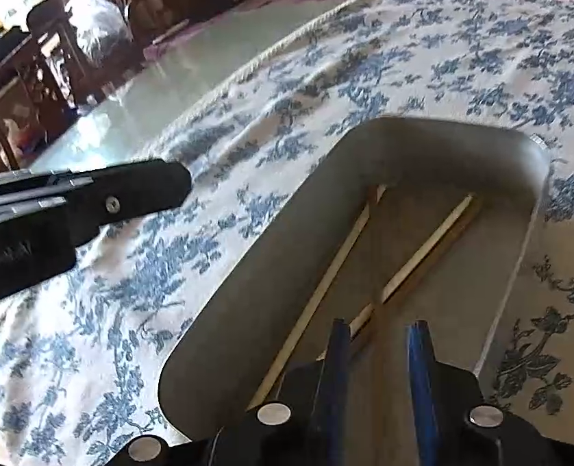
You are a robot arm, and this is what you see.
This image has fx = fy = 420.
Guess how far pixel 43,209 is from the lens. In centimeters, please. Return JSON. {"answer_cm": 8.7}
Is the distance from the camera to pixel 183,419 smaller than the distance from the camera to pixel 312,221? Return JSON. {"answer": true}
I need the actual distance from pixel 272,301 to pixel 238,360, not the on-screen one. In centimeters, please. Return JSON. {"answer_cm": 3.6}
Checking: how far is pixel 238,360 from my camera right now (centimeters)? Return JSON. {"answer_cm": 20.6}
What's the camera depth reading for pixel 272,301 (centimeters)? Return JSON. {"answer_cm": 22.2}
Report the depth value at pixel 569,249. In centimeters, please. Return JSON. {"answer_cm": 19.5}
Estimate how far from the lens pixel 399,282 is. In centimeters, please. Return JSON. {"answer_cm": 22.2}
